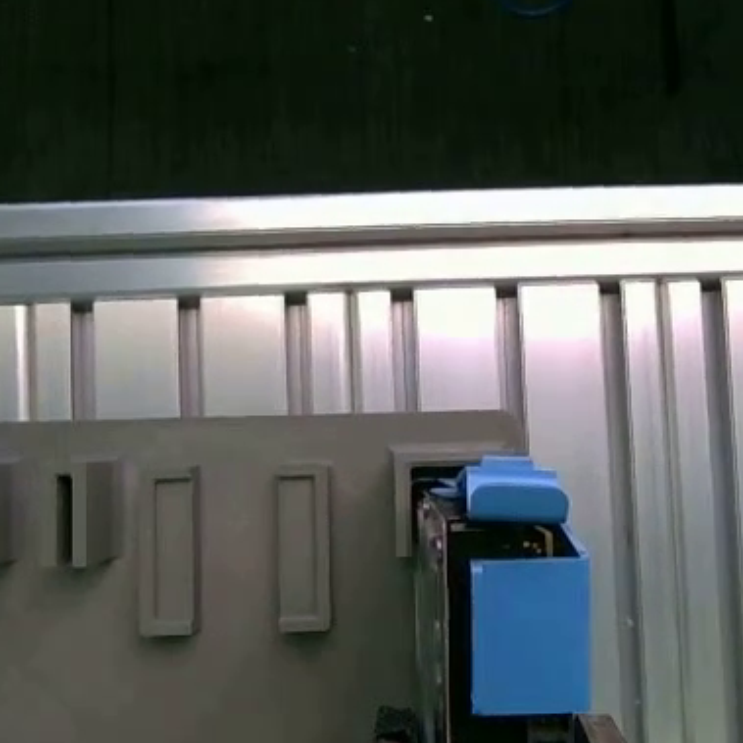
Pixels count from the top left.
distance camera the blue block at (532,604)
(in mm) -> About 131 mm.
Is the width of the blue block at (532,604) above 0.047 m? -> No.
